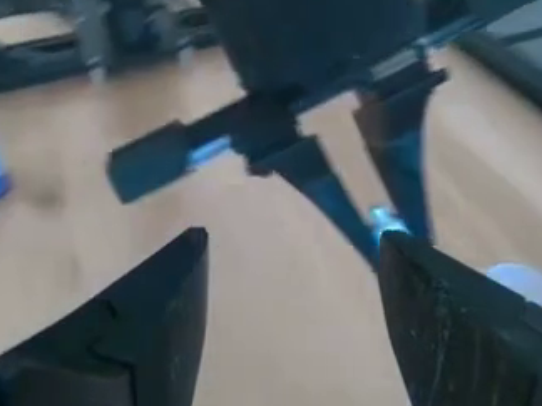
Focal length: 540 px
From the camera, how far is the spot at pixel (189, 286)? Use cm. ~8.3 centimeters
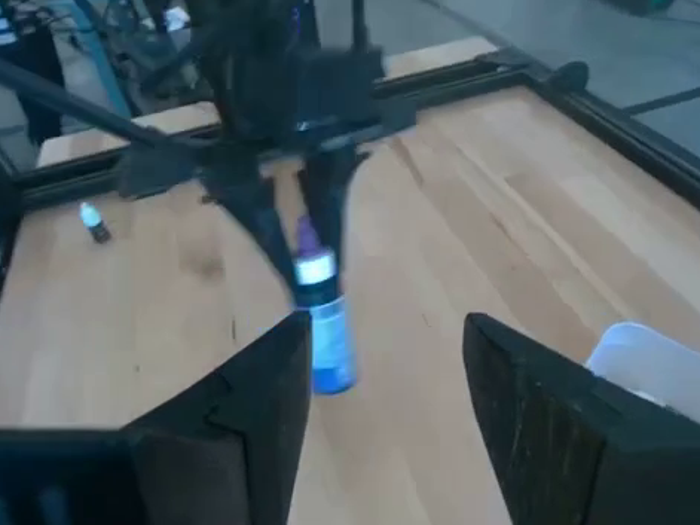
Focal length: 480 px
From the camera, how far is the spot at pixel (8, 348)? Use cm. ~44.8 centimeters
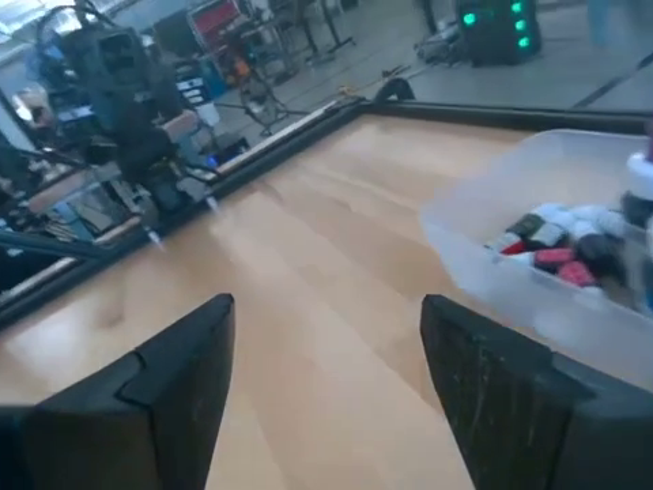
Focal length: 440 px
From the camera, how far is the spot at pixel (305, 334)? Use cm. ~35.1 centimeters
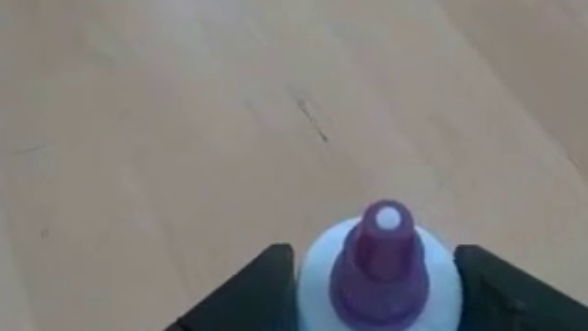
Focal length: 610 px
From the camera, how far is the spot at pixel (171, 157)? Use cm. ~22.6 centimeters
